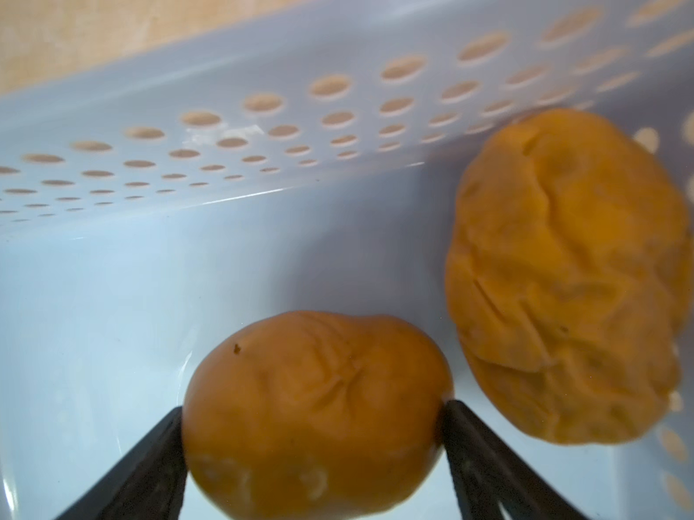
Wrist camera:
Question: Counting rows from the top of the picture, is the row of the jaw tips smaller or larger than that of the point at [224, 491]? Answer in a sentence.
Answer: The row number is smaller for the jaw tips.

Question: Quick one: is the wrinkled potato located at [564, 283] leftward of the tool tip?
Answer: No

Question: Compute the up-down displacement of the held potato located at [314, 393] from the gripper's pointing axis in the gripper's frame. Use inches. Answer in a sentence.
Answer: Jog 0.9 inches up.

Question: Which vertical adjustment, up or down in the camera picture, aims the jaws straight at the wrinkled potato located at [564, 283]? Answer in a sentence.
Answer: The answer is up.

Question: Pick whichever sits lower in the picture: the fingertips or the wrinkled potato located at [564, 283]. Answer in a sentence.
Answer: The fingertips are lower in the picture.

